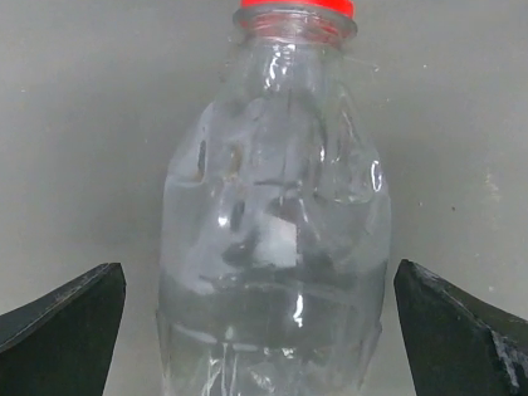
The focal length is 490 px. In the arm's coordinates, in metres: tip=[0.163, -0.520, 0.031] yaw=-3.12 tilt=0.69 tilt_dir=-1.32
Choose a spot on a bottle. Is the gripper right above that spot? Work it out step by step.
Bottle: at (277, 228)
Spot straight below the gripper: (257, 276)
Gap right in the image ≈ 0.010 m
Gap up in the image ≈ 0.022 m
Image right, in the arm's axes = (cos(yaw), sin(yaw)) = (cos(-3.12), sin(-3.12)) = (-1.000, -0.022)
Image up, in the arm's axes = (-sin(yaw), cos(yaw)) = (0.022, -1.000)
Move = gap right · image right + gap up · image up = 0.010 · (-1.000, -0.022) + 0.022 · (0.022, -1.000) = (-0.010, -0.022) m
Goal = tip + move = (0.163, -0.520) + (-0.010, -0.022) = (0.153, -0.542) m
Distance to move = √((-0.010)² + (-0.022)²) = 0.024 m
Lined up (within 0.02 m)? 0.024 ≥ 0.02, so no
